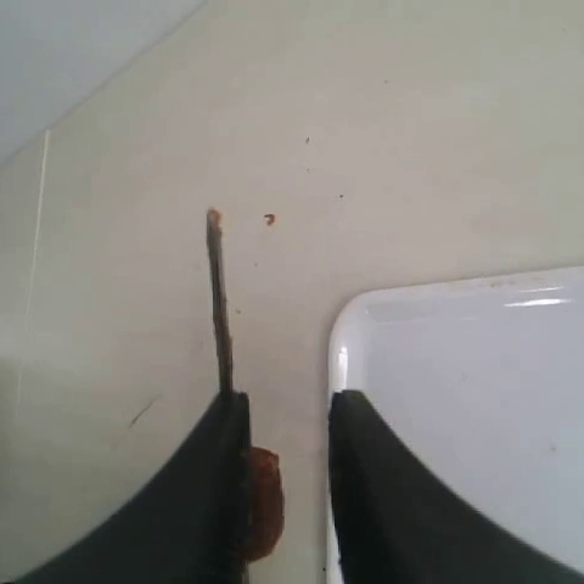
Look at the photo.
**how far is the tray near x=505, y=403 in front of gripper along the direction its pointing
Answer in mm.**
~114 mm.

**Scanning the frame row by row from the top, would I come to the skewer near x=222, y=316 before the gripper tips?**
Yes.

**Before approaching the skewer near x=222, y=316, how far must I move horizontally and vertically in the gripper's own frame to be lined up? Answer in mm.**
Left 43 mm and down 111 mm.

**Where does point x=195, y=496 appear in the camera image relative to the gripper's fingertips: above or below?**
Below.

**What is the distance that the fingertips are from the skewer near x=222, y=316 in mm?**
~317 mm.

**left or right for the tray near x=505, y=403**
Right.

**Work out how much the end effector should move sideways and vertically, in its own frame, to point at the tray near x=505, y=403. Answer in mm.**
Right 92 mm and down 67 mm.

